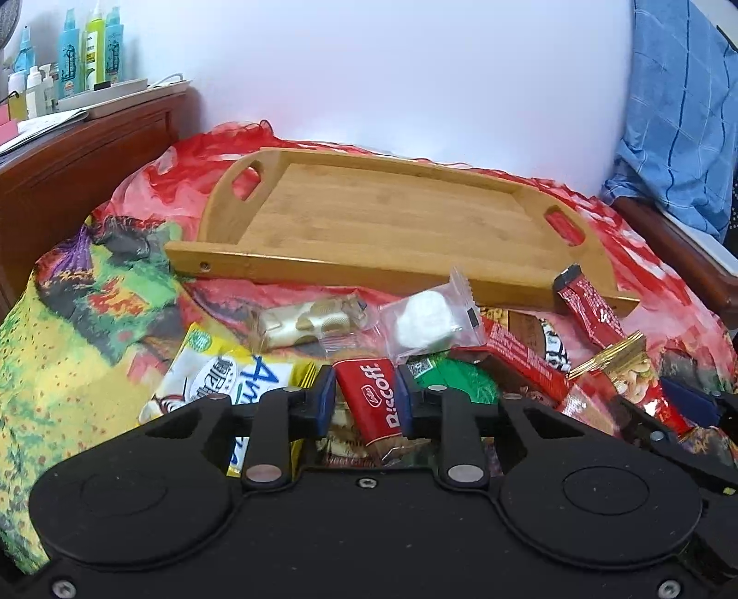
Given 140 mm, is the spot at (323, 282) nearer the camera than that? Return JSON.
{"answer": false}
Which one is more distant from the lens: the spot at (439, 58) or the spot at (339, 549)? Return JSON.
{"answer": "spot at (439, 58)"}
Work out how far the spot at (314, 531) is from the camera's viewpoint. I need it in mm. Return JSON.
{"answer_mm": 45}
Estimate the camera's range to the spot at (446, 60). I need it in mm. Return JSON.
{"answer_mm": 542}
Say the depth of the spot at (431, 298). I need it in mm. Return JSON.
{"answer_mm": 203}
I want to know how far the spot at (238, 124) is from the camera. I need it in mm. Return JSON.
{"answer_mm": 602}
How distant is the spot at (431, 298) from the spot at (439, 58)? I need it in mm. Return JSON.
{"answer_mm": 572}
Estimate how far the spot at (323, 282) lies from the spot at (446, 60) in the physical scene. I need it in mm. Return JSON.
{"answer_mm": 572}
